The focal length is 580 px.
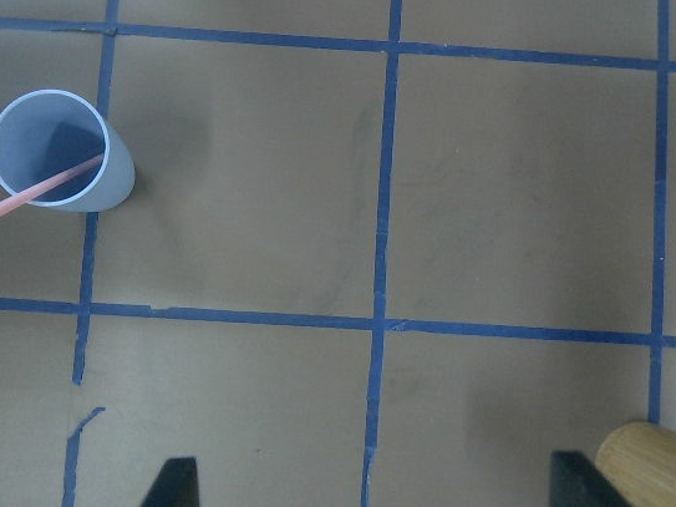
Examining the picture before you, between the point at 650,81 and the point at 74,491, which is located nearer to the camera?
the point at 74,491

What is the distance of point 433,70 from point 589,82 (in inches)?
5.36

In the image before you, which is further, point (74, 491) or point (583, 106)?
point (583, 106)

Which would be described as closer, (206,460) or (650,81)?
(206,460)

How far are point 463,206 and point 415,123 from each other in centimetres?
8.2

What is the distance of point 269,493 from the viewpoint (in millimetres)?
477

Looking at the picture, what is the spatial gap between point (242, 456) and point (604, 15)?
1.609 feet

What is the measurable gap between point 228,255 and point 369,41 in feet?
0.721

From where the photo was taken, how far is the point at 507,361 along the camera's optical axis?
491 mm

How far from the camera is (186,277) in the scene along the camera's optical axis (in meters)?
0.484

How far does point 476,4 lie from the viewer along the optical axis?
506mm

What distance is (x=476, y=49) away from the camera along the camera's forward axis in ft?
1.653

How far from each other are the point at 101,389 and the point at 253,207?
197mm

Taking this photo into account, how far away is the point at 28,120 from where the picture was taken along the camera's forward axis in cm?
40.2

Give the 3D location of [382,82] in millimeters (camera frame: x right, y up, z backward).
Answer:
(38, 146, -499)

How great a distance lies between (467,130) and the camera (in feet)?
1.641

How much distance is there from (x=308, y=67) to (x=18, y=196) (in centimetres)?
25.4

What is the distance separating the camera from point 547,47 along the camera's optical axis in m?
0.507

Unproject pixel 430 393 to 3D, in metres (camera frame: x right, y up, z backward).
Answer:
(0.077, -0.117, -0.487)

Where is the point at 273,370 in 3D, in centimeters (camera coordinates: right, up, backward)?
(-5.4, -9.8, -48.3)

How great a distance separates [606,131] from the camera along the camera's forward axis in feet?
1.658
